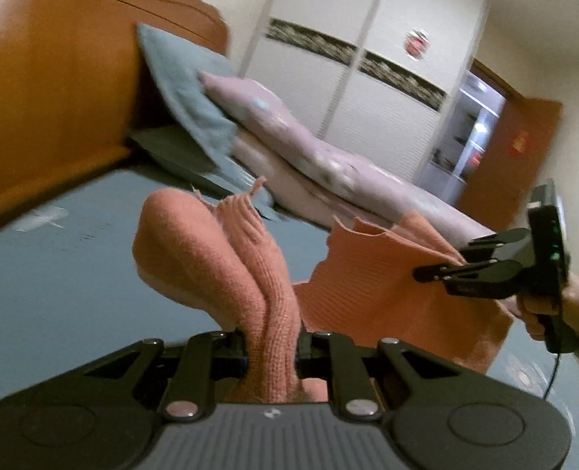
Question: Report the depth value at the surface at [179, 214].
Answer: 11.6 cm

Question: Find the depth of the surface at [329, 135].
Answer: 225.2 cm

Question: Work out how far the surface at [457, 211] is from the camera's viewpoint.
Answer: 94.6 cm

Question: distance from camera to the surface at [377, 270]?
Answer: 33.6 cm

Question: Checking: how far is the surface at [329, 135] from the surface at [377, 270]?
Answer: 208.9 cm

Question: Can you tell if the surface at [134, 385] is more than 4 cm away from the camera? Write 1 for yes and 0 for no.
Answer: 1

